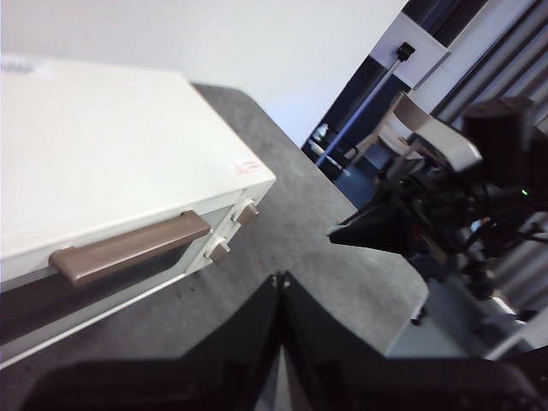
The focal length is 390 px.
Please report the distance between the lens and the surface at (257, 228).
approx. 28.7 in
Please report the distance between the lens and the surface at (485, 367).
approx. 2.2 in
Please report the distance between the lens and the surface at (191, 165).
approx. 15.3 in
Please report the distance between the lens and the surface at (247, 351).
approx. 3.2 in
